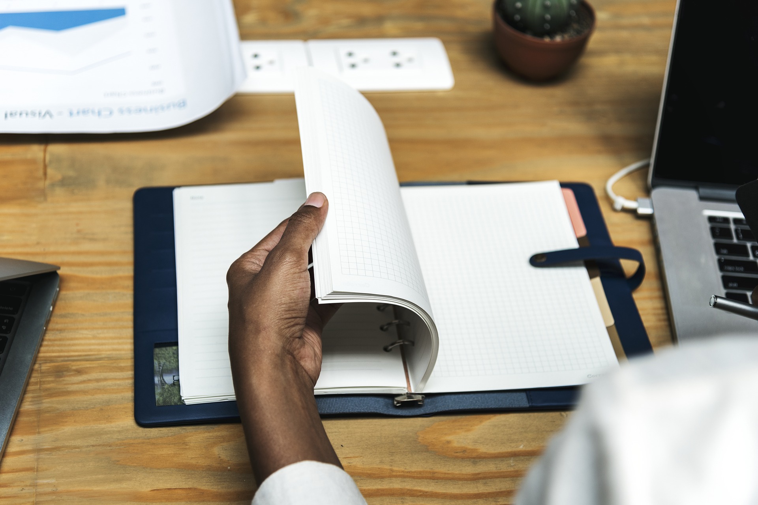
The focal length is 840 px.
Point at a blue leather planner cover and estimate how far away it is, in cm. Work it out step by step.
Position in the image: (164, 330)
Edges: (137, 322), (649, 341)
Size in the image = √((649 - 137)² + (341 - 322)²) = 512 px
Physical size ≈ 34.5 cm
Distance from the camera = focal length · physical size / size in the image = 840 · 34.5 / 512 = 56.6 cm
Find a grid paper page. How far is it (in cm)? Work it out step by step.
Position in the image: (356, 194)
Edges: (318, 71), (386, 296)
Size in the image = √((386 - 318)² + (296 - 71)²) = 235 px
Physical size ≈ 15.0 cm
Distance from the camera = focal length · physical size / size in the image = 840 · 15.0 / 235 = 53.6 cm
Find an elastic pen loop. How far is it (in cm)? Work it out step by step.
Position in the image: (593, 256)
Edges: (532, 256), (644, 263)
Size in the image = √((644 - 532)² + (263 - 256)²) = 112 px
Physical size ≈ 8.2 cm
Distance from the camera = focal length · physical size / size in the image = 840 · 8.2 / 112 = 61.5 cm
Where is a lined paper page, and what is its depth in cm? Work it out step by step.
Position in the image: (208, 266)
Edges: (186, 402), (239, 184)
Size in the image = √((239 - 186)² + (402 - 184)²) = 224 px
Physical size ≈ 15.9 cm
Distance from the camera = focal length · physical size / size in the image = 840 · 15.9 / 224 = 59.6 cm
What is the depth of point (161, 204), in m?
0.63
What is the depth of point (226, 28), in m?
0.71
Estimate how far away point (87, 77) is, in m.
0.66
